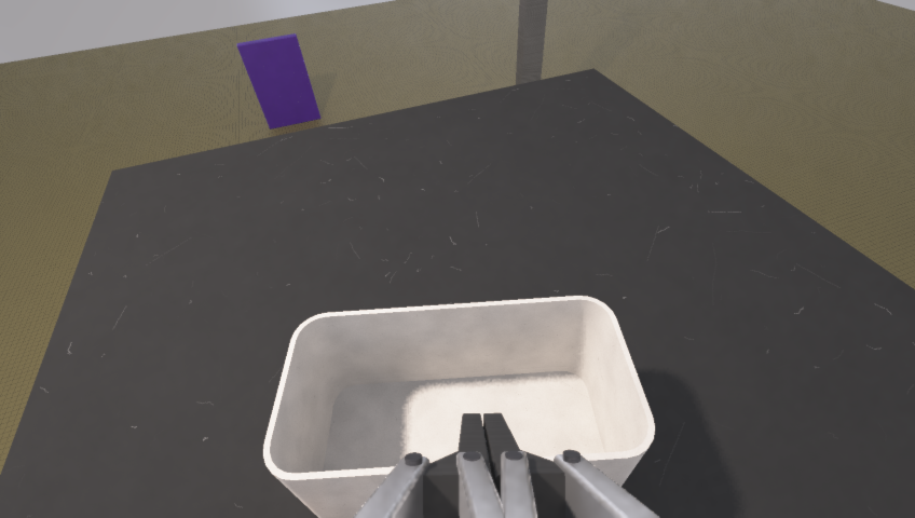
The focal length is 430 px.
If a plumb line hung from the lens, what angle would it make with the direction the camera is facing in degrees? 44
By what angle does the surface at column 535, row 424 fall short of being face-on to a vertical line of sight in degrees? 0
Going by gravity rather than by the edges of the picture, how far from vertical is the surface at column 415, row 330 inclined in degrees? 0
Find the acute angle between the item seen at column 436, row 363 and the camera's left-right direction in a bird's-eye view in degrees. 3
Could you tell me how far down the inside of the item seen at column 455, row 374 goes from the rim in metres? 0.09
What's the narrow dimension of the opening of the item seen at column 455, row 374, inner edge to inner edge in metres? 0.09
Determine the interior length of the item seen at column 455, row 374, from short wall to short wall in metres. 0.19
